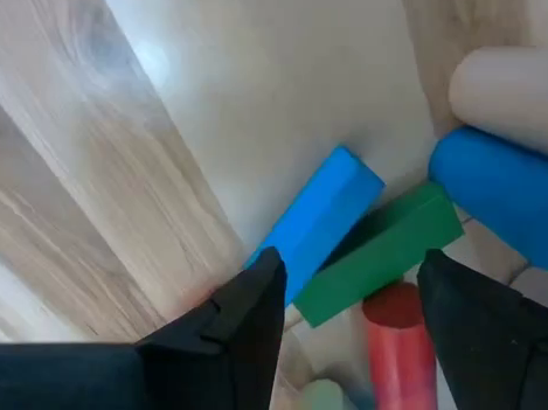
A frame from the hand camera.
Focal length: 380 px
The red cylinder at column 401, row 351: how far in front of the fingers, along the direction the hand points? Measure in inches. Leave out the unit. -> 1
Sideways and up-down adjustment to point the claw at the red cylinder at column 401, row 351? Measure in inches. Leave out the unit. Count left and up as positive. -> [-1, -2]
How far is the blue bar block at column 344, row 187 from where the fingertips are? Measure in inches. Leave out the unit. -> 1
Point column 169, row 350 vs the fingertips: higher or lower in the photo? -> lower
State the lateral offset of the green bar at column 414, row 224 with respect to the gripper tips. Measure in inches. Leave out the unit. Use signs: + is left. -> -1
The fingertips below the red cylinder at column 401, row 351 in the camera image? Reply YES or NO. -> NO
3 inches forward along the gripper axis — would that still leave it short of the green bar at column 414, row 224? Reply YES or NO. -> NO
